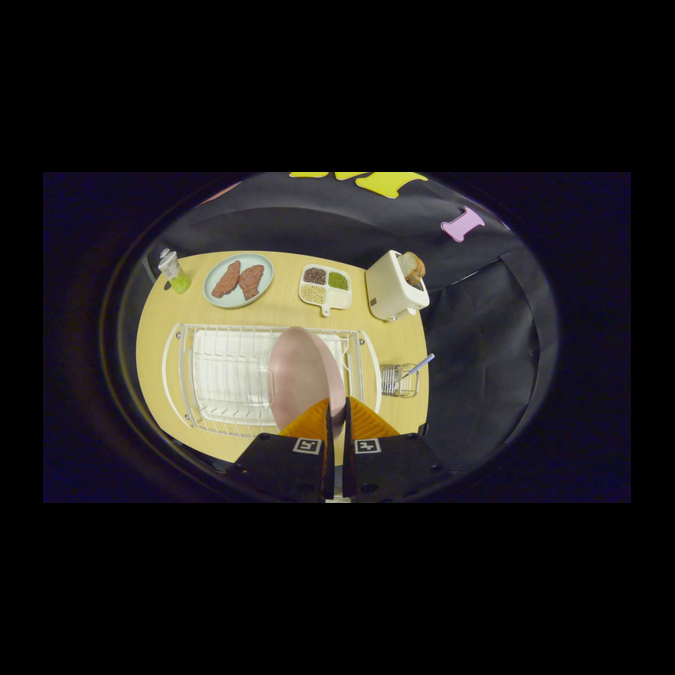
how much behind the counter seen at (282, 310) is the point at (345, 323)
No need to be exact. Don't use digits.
seven centimetres
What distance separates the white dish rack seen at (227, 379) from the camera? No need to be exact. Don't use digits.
twenty-five centimetres
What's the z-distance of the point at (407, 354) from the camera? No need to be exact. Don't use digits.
fifty-one centimetres
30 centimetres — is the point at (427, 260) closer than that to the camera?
no
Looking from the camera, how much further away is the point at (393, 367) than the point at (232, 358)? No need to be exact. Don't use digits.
fifteen centimetres
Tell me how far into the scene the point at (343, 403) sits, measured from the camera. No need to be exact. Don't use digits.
twelve centimetres
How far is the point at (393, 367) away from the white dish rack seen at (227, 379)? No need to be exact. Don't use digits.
forty-four centimetres
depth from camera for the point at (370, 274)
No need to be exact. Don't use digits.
forty-six centimetres
